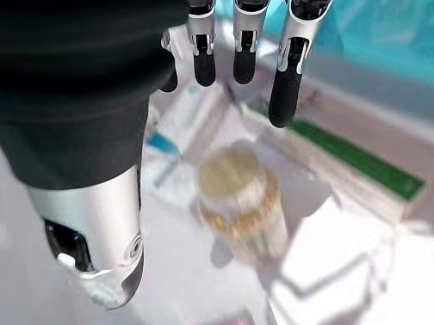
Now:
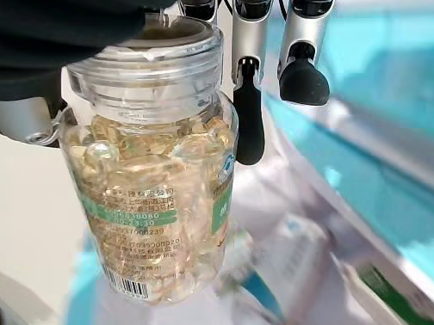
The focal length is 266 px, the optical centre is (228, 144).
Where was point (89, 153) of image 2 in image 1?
out of view
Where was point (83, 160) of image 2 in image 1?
out of view
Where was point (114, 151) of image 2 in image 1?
out of view
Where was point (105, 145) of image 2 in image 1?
out of view
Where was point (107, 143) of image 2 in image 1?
out of view
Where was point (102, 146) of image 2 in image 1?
out of view
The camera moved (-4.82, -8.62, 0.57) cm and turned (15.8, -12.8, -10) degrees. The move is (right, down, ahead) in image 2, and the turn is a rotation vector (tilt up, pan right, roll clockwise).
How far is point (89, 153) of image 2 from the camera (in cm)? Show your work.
Same point in image 1: out of view, so can't triangulate
Depth ≈ 7.4 cm
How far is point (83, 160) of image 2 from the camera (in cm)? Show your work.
Same point in image 1: out of view, so can't triangulate
Depth ≈ 7.5 cm
